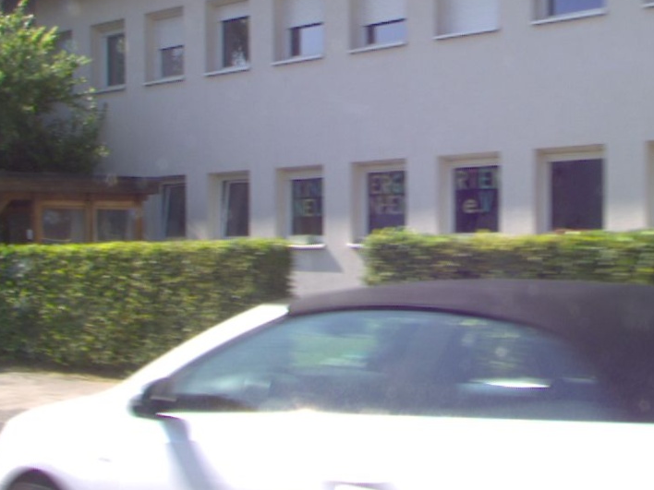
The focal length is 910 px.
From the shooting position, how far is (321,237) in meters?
16.5

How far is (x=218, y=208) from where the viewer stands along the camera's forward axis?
55.7ft

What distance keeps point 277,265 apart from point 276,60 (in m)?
7.35

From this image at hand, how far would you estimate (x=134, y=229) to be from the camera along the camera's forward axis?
18.1 metres

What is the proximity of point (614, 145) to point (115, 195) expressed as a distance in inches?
321

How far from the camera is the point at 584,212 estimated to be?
140ft

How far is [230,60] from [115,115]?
2750 millimetres

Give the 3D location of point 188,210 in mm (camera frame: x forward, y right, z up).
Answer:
(17089, -2461, 608)

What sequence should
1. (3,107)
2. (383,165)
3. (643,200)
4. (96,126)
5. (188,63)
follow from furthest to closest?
(96,126) → (188,63) → (3,107) → (383,165) → (643,200)

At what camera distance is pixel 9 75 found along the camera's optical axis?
15.5 metres

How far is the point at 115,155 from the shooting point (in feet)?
60.3

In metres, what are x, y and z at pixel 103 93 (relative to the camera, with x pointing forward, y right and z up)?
(18.92, -4.39, 2.92)

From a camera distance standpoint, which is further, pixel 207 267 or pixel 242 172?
pixel 242 172

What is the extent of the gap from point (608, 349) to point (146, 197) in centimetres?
1407

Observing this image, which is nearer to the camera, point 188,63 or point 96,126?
point 188,63

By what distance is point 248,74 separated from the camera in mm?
16220

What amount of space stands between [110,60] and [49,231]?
570 cm

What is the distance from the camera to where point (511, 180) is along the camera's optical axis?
42.2ft

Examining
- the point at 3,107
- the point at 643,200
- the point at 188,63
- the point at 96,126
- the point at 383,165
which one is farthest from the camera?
the point at 96,126

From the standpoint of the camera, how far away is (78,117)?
19.2 meters

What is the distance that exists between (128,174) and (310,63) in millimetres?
4917

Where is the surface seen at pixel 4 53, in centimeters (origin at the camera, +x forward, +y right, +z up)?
(1662, -552, 320)

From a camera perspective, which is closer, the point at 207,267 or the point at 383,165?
the point at 207,267
